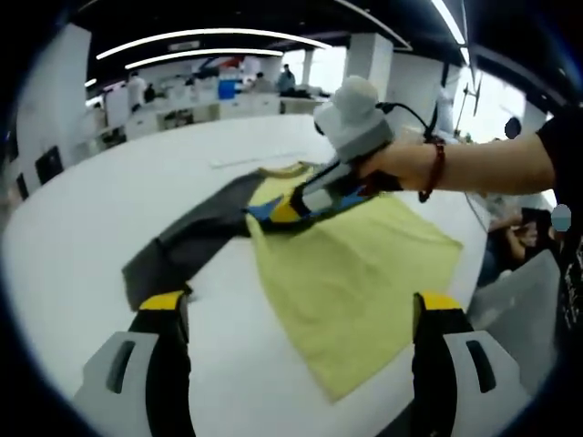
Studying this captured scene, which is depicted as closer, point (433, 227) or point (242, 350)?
point (242, 350)

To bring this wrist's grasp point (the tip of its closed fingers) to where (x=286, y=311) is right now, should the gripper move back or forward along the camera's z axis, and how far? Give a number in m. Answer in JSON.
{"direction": "forward", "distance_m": 0.068}

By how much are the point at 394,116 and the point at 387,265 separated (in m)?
4.891

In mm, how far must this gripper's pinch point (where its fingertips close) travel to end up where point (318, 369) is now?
103

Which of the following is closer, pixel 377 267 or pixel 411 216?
pixel 377 267

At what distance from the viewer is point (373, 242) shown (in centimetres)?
29.0

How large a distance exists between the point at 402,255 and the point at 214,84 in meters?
2.487

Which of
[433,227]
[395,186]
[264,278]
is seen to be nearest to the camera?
[395,186]

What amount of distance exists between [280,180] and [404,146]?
0.920 feet

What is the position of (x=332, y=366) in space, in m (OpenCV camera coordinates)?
(0.033, 0.150, 0.144)

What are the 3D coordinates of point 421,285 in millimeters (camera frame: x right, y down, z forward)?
(178, 104, 227)

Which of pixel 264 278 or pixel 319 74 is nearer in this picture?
pixel 264 278

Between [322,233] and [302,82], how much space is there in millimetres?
6460

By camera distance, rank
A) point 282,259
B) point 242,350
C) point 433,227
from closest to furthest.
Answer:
1. point 242,350
2. point 282,259
3. point 433,227

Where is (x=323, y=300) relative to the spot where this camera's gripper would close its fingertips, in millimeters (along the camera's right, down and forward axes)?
(31, 50, 82)

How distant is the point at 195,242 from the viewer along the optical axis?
247 millimetres

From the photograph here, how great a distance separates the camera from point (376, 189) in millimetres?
217

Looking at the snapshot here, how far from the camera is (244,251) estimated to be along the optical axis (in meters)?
0.252

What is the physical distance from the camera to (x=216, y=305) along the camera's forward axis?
0.605 ft

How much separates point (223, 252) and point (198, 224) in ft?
0.210

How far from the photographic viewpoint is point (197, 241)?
24.9cm

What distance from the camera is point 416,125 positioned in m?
3.560

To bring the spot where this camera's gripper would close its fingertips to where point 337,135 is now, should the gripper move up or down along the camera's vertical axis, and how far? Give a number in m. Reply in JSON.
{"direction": "up", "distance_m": 0.126}

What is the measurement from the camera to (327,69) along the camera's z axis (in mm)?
4453

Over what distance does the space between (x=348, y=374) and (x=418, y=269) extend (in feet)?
0.633

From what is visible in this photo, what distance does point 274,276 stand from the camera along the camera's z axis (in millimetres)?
227

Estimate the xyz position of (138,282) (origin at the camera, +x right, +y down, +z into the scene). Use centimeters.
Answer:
(-20.6, 8.9, 17.3)
